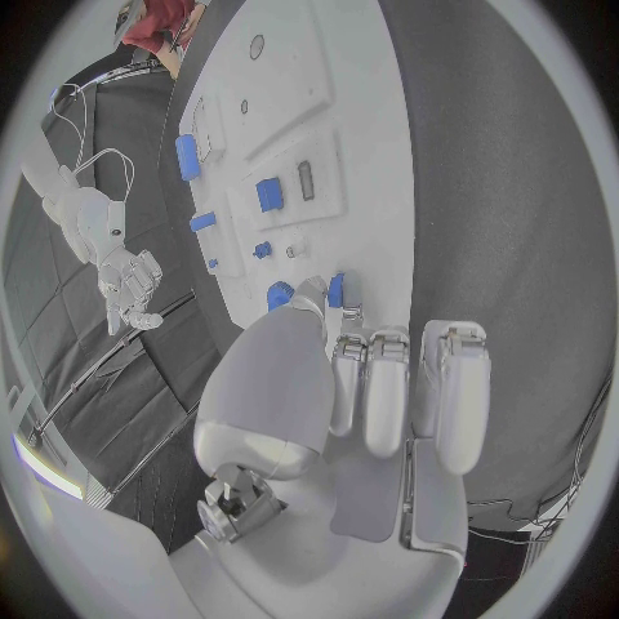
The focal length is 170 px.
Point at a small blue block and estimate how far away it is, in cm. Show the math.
Location: (270, 190)
Edge pixels: (267, 180), (273, 209)
Size in the image = √((273 - 267)² + (209 - 180)²) = 30 px
True size ≈ 2.2 cm
Distance from the camera = focal length · true size / size in the image = 170 · 2.2 / 30 = 12.5 cm
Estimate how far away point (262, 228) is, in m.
0.180
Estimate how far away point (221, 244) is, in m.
0.246
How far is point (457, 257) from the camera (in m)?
0.089
